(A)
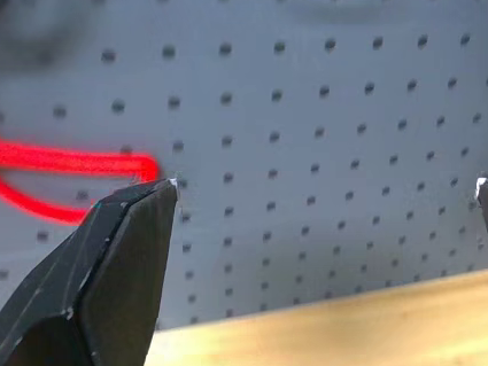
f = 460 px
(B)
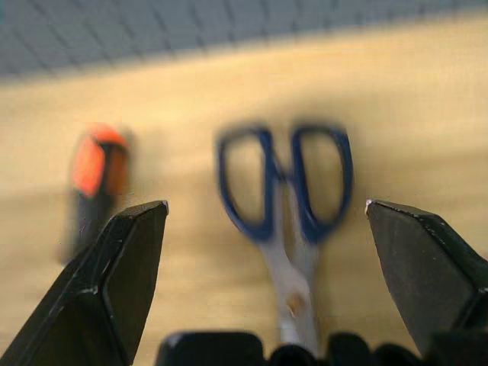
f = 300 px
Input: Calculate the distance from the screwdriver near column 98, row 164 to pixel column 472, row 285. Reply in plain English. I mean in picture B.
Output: Measured in 3D, the distance from the screwdriver near column 98, row 164 to pixel column 472, row 285 is 17.5 cm.
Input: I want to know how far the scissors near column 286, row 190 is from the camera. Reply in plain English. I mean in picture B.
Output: Judging by eye, the scissors near column 286, row 190 are 17.7 cm from the camera.
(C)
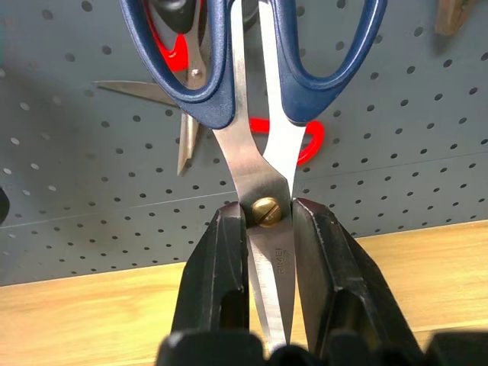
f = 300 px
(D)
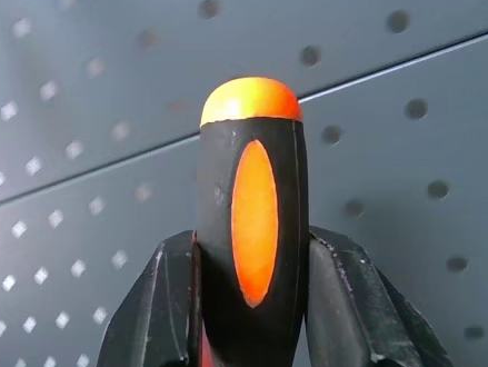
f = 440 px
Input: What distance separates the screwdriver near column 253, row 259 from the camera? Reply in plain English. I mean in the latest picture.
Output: The depth of the screwdriver near column 253, row 259 is 8.5 cm.
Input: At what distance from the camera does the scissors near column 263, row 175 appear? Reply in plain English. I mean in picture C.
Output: Relative to the camera, the scissors near column 263, row 175 sit at a depth of 9.9 cm.
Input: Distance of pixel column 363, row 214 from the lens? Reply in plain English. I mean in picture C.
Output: Pixel column 363, row 214 lies at roughly 29.8 cm from the camera.
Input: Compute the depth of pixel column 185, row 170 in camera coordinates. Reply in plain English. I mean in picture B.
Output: The scene depth at pixel column 185, row 170 is 19.1 cm.
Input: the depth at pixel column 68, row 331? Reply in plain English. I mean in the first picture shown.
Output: Relative to the camera, pixel column 68, row 331 sits at a depth of 6.5 cm.
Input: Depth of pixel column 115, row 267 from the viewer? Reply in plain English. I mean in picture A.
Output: The estimated depth of pixel column 115, row 267 from the camera is 7.5 cm.
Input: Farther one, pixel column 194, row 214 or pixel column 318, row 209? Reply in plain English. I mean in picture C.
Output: Out of pixel column 194, row 214 and pixel column 318, row 209, the one further from the camera is pixel column 194, row 214.
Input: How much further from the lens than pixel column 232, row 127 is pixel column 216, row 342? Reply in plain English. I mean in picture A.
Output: Along the optical axis, pixel column 216, row 342 is offset behind pixel column 232, row 127 by 9.0 cm.
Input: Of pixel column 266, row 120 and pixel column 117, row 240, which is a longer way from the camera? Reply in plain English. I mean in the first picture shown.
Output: Looking at pixel column 266, row 120 and pixel column 117, row 240, the one further back is pixel column 266, row 120.
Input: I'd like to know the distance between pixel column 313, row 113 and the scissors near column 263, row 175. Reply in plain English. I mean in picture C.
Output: The distance of pixel column 313, row 113 from the scissors near column 263, row 175 is about 2.5 cm.
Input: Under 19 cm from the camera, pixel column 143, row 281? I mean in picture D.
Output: yes
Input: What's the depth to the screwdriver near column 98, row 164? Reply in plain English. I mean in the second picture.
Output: From the lens, the screwdriver near column 98, row 164 is about 17.3 cm away.
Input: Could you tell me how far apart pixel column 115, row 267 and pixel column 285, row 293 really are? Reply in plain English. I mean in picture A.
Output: The distance from pixel column 115, row 267 to pixel column 285, row 293 is 26.2 cm.
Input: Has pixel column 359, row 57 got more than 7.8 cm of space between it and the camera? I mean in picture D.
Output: yes
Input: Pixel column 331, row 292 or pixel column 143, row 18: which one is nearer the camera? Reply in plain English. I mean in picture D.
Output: When pixel column 331, row 292 and pixel column 143, row 18 are compared by distance to the camera, the closer is pixel column 331, row 292.
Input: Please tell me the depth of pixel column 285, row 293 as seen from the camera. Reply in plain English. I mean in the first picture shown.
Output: Pixel column 285, row 293 is at a depth of 32.4 cm.
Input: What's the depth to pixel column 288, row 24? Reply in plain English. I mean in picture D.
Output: Pixel column 288, row 24 sits 13.2 cm from the camera.
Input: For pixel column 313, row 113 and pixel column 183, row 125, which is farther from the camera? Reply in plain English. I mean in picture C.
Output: Comparing pixel column 313, row 113 with pixel column 183, row 125, the object at greater depth is pixel column 183, row 125.
